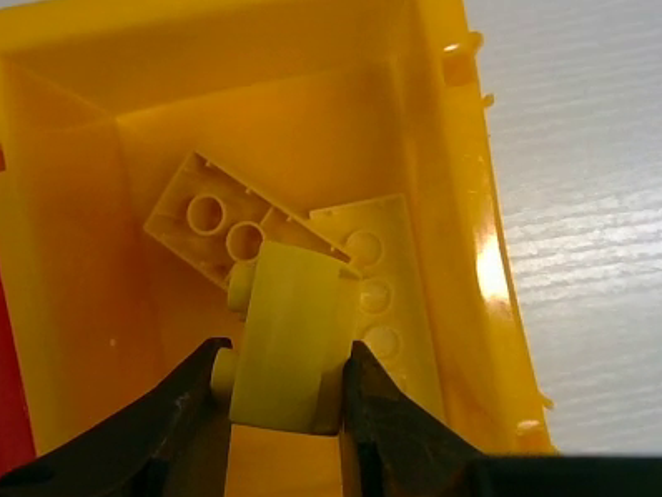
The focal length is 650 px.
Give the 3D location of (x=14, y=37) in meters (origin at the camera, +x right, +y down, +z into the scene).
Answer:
(-0.072, -0.048, 0.146)

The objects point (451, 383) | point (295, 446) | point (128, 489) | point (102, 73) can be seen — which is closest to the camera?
point (128, 489)

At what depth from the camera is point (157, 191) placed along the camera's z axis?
0.218m

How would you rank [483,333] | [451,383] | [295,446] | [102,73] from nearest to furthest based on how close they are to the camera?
[483,333] → [102,73] → [451,383] → [295,446]

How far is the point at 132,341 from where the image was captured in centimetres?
19.4

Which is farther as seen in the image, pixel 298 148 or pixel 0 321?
pixel 298 148

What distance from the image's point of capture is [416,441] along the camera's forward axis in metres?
0.086

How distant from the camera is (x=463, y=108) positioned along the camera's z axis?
5.64 inches

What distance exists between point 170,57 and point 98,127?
0.140 ft

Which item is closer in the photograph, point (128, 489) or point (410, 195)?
point (128, 489)

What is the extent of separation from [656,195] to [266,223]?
127mm

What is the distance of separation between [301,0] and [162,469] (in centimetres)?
10.8

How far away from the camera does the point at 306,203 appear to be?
217mm

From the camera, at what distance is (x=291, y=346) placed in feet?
0.377

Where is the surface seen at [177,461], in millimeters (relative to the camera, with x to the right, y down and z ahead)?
(-22, 31, 91)

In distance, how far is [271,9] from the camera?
0.491 ft

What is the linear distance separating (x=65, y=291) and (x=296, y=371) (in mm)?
74

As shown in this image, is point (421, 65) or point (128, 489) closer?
point (128, 489)

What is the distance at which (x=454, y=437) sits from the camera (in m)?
0.088

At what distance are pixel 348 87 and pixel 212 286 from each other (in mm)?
80

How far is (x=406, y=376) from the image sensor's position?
21.1cm

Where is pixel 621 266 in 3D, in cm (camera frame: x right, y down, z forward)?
(9.5, 0.6, 21.6)

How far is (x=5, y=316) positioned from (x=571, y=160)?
174 millimetres
